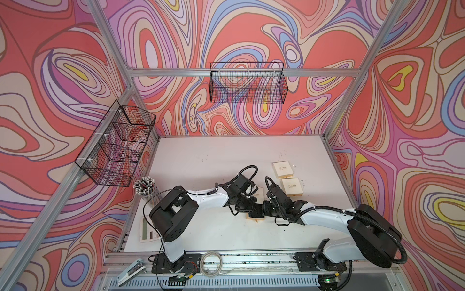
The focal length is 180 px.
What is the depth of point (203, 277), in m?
0.716
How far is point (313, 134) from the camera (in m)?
1.265
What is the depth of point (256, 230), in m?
0.843
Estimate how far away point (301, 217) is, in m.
0.611
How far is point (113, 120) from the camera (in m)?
0.759
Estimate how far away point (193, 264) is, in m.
0.735
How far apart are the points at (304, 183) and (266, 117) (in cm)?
46.8
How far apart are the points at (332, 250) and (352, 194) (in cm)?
53.3
